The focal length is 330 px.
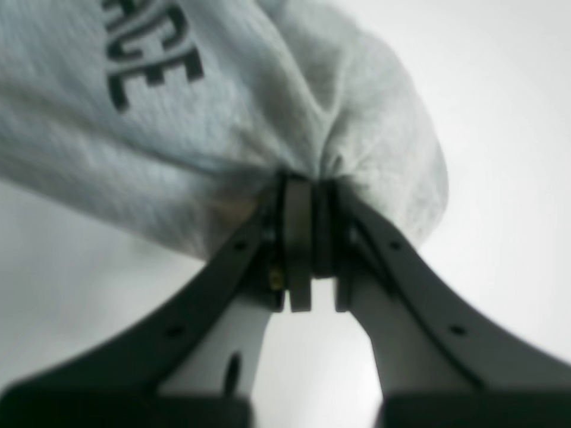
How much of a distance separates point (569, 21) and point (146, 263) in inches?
17.96

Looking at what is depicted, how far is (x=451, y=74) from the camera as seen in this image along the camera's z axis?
0.27m

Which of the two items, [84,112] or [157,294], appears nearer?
[84,112]

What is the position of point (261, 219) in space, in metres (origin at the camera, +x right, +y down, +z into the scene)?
(-0.007, 0.002, 0.099)

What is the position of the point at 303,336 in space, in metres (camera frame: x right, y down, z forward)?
(0.012, 0.078, 0.207)

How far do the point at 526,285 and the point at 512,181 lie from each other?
0.281 ft

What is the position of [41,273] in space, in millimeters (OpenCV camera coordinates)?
(-132, 33, 191)

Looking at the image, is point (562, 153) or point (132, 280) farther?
point (562, 153)

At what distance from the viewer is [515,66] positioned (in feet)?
0.93

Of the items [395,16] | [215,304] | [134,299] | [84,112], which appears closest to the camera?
[215,304]

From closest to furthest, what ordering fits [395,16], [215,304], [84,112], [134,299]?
[215,304]
[84,112]
[134,299]
[395,16]

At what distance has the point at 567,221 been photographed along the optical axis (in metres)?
0.26

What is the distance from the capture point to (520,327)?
9.07 inches

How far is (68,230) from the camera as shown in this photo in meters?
0.20

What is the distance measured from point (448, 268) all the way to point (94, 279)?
230 millimetres

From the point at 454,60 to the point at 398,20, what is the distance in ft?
0.20

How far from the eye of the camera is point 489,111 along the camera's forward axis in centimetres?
26.7

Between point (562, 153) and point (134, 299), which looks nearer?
point (134, 299)

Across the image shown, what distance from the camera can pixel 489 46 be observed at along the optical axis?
28.2 centimetres

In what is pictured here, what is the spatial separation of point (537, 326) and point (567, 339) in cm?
3.0

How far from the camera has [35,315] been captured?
0.19 m

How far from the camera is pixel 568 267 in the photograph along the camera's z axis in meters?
0.25

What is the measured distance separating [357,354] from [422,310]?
0.551 feet
